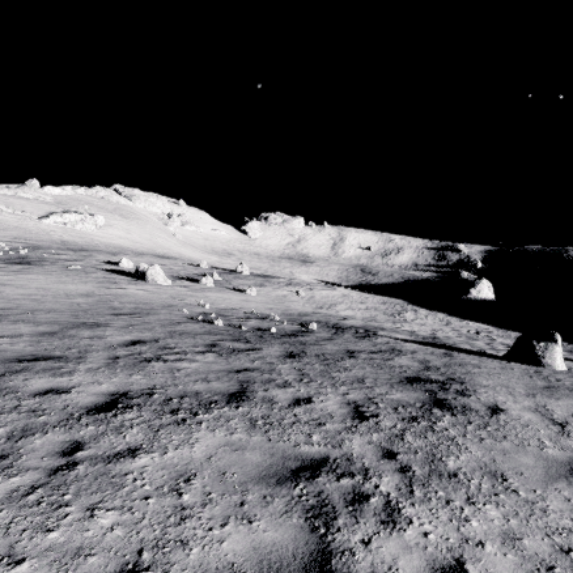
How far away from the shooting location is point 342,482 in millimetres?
5028

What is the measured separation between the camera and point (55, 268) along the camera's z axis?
2615 cm

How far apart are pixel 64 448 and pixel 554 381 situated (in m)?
13.0

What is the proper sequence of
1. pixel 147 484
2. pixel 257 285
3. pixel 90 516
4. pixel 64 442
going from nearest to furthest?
pixel 90 516
pixel 147 484
pixel 64 442
pixel 257 285

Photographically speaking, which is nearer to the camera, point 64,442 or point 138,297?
point 64,442

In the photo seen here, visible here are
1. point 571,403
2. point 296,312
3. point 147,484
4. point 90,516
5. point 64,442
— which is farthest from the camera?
point 296,312

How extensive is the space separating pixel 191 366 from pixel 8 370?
3.36 meters

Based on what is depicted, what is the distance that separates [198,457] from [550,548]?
12.4ft

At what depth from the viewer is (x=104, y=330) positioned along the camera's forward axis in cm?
1136

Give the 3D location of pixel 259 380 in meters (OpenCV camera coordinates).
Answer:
(-0.57, 1.92, 8.55)

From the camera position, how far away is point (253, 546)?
370 centimetres

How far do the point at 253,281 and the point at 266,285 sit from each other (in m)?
1.79

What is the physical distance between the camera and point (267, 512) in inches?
166

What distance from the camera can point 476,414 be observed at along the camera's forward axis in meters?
8.31

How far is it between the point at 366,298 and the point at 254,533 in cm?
3623

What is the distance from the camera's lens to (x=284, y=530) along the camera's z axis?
398 cm

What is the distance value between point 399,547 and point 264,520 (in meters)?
1.28

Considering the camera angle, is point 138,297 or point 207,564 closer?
point 207,564

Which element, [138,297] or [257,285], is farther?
[257,285]

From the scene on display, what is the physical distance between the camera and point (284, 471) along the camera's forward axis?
505 centimetres

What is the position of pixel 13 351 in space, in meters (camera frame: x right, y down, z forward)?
(-5.59, 1.34, 8.25)

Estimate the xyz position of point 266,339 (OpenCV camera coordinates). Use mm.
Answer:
(-689, 1708, 13366)

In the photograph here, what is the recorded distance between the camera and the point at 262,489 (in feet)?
15.1
